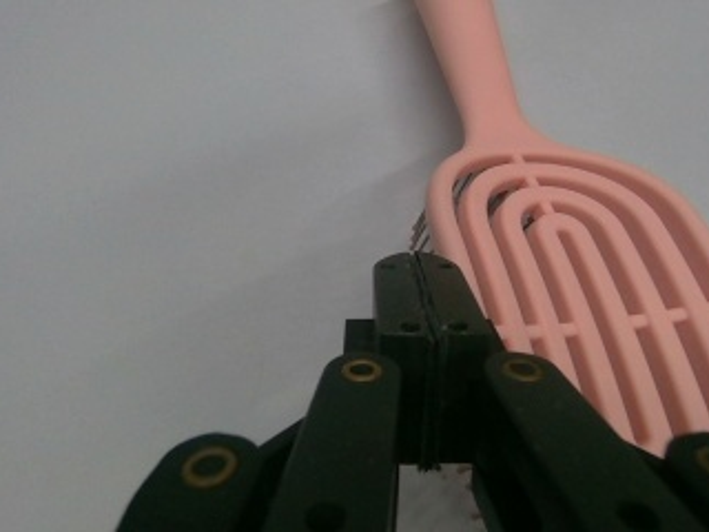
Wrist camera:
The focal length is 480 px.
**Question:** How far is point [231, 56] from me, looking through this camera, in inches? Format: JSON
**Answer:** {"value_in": 7.4}

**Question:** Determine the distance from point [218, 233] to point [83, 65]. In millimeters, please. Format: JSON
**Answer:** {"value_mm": 97}

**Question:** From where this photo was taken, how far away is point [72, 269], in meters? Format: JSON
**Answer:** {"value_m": 0.150}

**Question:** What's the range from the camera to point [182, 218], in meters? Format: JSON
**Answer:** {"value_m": 0.158}

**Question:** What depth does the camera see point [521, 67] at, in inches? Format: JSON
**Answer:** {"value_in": 7.4}

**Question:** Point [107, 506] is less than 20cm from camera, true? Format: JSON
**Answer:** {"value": true}

